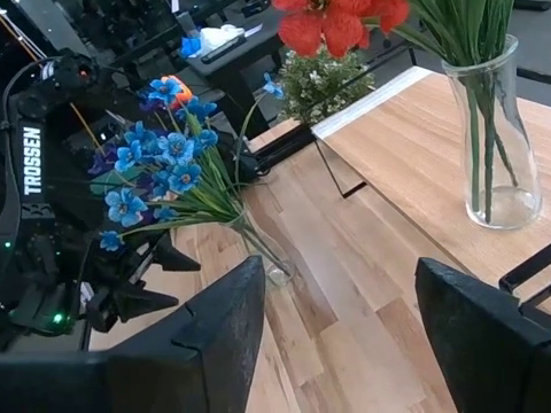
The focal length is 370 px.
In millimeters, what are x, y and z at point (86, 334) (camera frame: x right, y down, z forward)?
(-341, 233, 706)

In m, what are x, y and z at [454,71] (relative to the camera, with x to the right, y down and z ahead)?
(0.113, -0.086, 0.225)

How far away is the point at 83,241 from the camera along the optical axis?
562 millimetres

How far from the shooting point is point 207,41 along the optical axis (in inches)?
51.17

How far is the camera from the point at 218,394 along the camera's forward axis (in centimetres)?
6.8

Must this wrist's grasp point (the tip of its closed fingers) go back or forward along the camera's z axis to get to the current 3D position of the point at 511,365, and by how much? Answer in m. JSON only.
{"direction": "back", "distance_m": 0.047}

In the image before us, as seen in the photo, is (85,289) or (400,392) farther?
(85,289)

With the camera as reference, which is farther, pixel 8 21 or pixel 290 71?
pixel 8 21

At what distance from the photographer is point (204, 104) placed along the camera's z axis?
0.44 metres

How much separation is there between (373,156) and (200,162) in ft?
0.67

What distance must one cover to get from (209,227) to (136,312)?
0.28 meters

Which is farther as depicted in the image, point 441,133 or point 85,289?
point 85,289

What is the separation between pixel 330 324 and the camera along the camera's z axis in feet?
1.56

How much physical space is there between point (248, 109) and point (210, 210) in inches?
34.99

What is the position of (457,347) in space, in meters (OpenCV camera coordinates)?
(0.040, 0.031, 0.078)

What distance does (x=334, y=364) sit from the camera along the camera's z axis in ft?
1.42

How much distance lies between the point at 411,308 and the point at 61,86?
55.8 cm

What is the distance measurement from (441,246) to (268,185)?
1.721 ft

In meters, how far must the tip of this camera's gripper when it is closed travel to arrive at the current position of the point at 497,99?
0.19

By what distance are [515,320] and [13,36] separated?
12.782 feet

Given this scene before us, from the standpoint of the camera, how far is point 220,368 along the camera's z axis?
0.07 meters

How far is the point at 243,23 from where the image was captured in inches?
57.37

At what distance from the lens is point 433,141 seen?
1.339 feet

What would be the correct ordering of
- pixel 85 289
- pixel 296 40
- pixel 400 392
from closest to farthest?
pixel 296 40, pixel 400 392, pixel 85 289

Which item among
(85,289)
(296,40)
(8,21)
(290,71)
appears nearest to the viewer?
(296,40)

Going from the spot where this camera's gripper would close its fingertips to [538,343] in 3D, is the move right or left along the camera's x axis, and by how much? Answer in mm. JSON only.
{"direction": "right", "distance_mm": 21}

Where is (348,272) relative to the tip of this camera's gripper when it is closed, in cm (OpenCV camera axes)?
(8.4, 7.6, 41.6)
